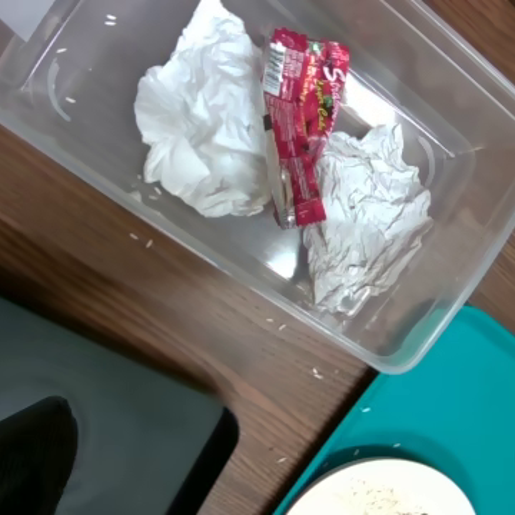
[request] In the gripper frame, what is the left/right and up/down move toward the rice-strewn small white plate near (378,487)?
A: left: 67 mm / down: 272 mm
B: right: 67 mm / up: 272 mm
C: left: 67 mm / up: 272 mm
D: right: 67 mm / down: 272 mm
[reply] D
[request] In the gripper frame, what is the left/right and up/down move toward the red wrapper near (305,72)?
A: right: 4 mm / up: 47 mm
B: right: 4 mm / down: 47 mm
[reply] A
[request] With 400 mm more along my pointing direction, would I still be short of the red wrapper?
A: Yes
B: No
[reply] B
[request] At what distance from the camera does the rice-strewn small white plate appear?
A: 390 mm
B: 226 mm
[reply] A
